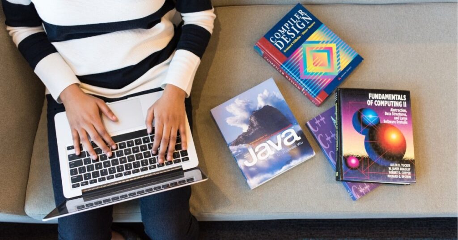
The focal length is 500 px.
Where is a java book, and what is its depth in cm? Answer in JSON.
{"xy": [262, 133], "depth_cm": 130.7}
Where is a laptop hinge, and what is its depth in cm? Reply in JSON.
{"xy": [132, 182], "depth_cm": 116.1}
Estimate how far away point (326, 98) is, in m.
1.351
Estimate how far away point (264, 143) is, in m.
1.299
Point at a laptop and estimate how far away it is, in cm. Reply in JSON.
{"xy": [122, 163], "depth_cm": 117.1}
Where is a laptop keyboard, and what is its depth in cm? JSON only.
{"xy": [120, 160], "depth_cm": 117.4}
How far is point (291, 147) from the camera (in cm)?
129.6
